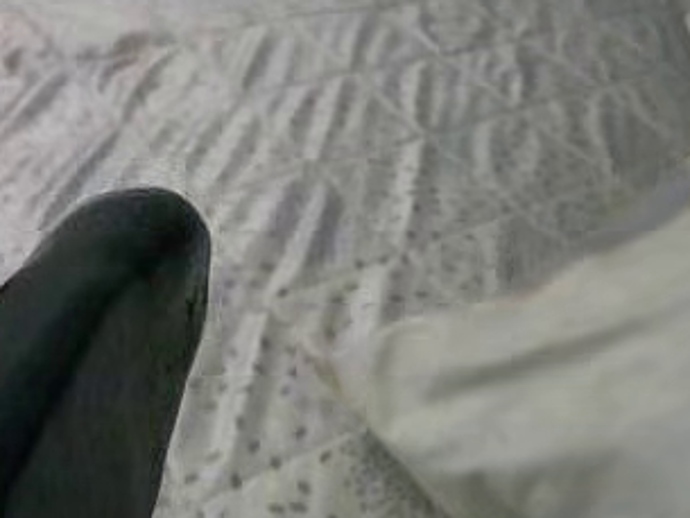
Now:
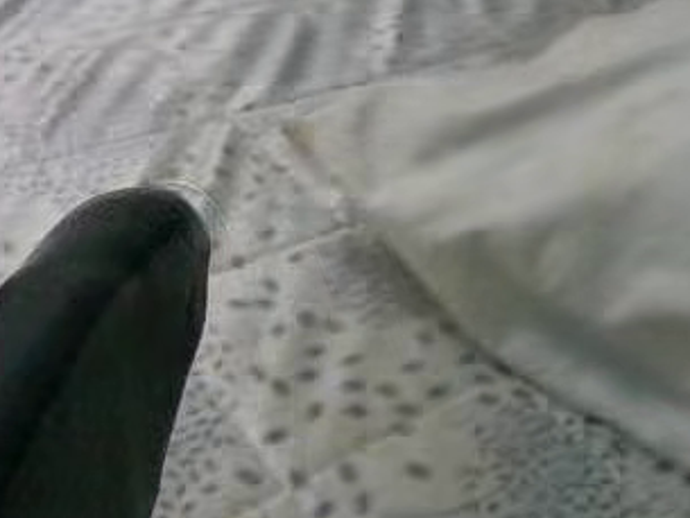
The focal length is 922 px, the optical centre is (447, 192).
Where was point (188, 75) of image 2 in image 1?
[229, 260]
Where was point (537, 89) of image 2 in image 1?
[530, 344]
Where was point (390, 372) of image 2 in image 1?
out of view
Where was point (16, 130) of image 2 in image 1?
hidden
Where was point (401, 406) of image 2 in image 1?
out of view
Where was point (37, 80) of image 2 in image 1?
hidden
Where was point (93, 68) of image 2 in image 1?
hidden
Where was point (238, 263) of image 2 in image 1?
[275, 463]
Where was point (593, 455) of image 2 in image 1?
out of view
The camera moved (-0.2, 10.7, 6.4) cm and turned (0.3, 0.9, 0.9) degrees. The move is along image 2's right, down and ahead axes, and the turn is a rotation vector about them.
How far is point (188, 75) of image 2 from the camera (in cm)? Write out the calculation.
In image 1: (229, 260)
Lens distortion: small
Without the rotation = (229, 260) rotated by (-0.3, -0.9, -0.9) degrees = (215, 269)
Parallax in y = 269 - 75 = 194 px
Pixels from centre = 269 - 192 = 77 px
Depth = (focal length × move down - pixels from centre × move ahead) / parallax = (922 × 10.7 - 77 × 6.4) / 194 = (9865.4 - 492.8) / 194 = 9372.6 / 194 = 48.3 cm
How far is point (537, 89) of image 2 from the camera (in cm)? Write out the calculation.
In image 1: (530, 344)
Lens distortion: small
Without the rotation = (530, 344) rotated by (-0.3, -0.9, -0.9) degrees = (518, 348)
Parallax in y = 348 - 89 = 259 px
Pixels from centre = 348 - 192 = 156 px
Depth = (focal length × move down - pixels from centre × move ahead) / parallax = (922 × 10.7 - 156 × 6.4) / 259 = (9865.4 - 998.4) / 259 = 8867 / 259 = 34.2 cm
